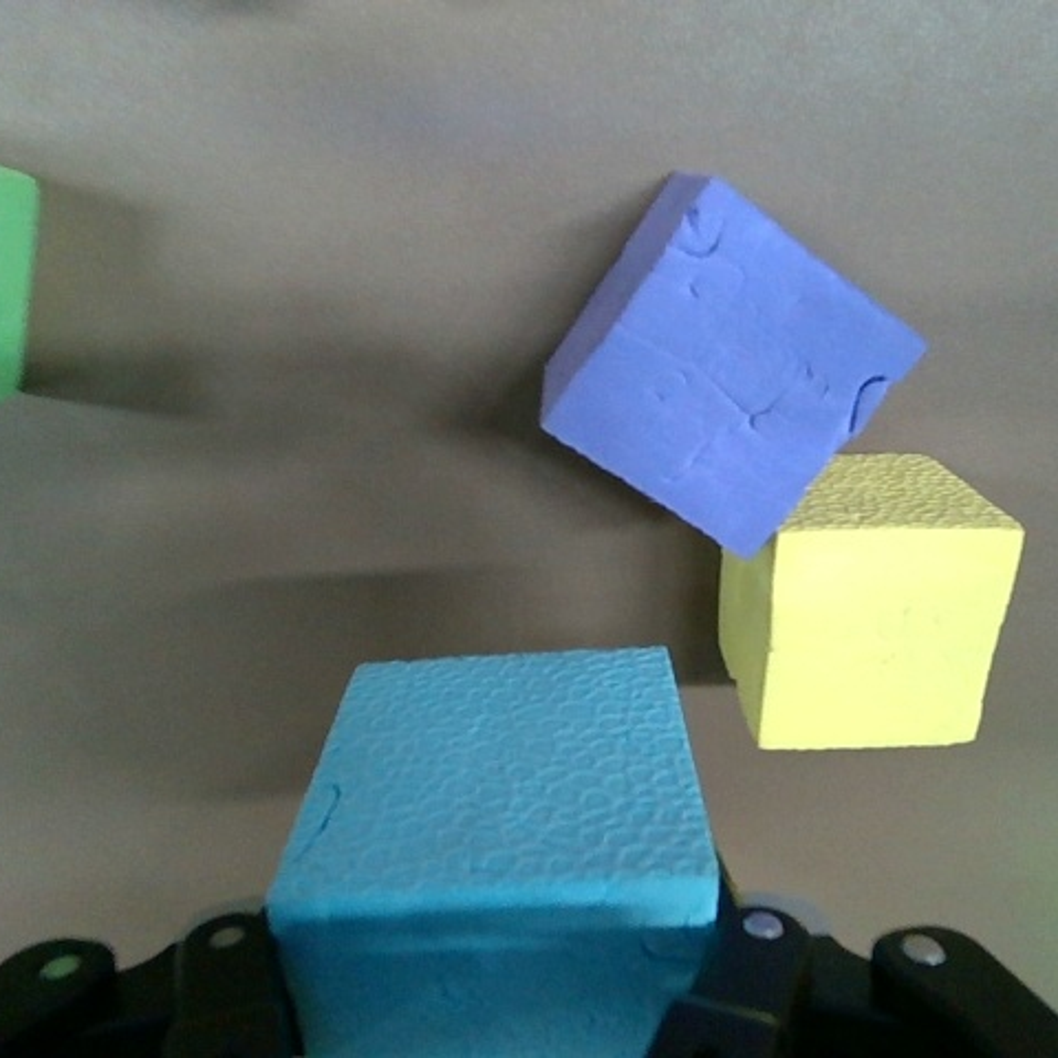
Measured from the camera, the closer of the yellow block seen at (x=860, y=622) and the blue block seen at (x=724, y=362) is the blue block.
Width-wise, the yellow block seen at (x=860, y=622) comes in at 3.0 inches.
